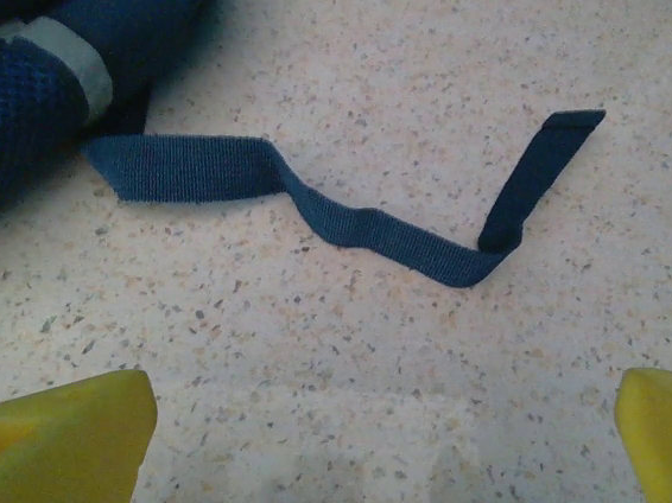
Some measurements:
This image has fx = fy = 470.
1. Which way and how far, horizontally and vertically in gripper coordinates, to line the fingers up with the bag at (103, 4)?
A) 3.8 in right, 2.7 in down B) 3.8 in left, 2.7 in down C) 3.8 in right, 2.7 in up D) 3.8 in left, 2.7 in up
D
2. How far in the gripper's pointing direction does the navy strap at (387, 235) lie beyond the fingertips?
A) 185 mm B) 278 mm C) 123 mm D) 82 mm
D
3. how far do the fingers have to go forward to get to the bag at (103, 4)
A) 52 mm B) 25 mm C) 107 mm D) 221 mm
C
